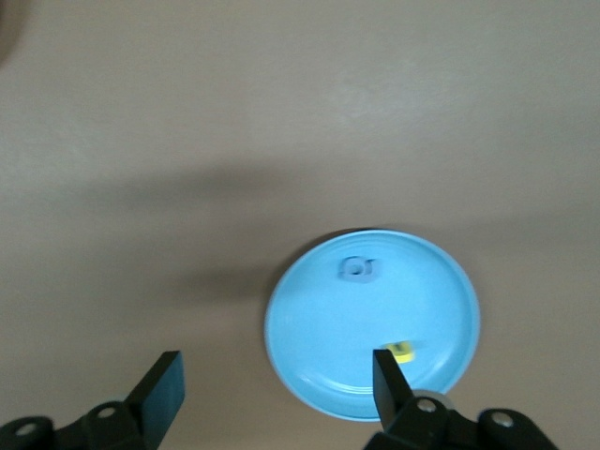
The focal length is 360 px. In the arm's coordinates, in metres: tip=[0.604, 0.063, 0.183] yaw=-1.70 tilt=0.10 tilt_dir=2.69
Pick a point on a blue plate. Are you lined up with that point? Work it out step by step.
Blue plate: at (369, 290)
Going straight down, the gripper lands at: (294, 247)
Offset right in the picture ≈ 0.072 m
Offset up in the picture ≈ -0.043 m
Picture right, in the arm's axes = (cos(yaw), sin(yaw)) = (cos(-1.70), sin(-1.70)) = (-0.129, -0.992)
Picture up, in the arm's axes = (-sin(yaw), cos(yaw)) = (0.992, -0.129)
Move = offset right × picture right + offset up × picture up = 0.072 × (-0.129, -0.992) + (-0.043) × (0.992, -0.129) = (-0.052, -0.066) m
New position = tip + move = (0.604, 0.063) + (-0.052, -0.066) = (0.552, -0.003) m
Length of the move = √((-0.052)² + (-0.066)²) = 0.084 m
Lined up (within 0.02 m)? 0.084 ≥ 0.02, so no
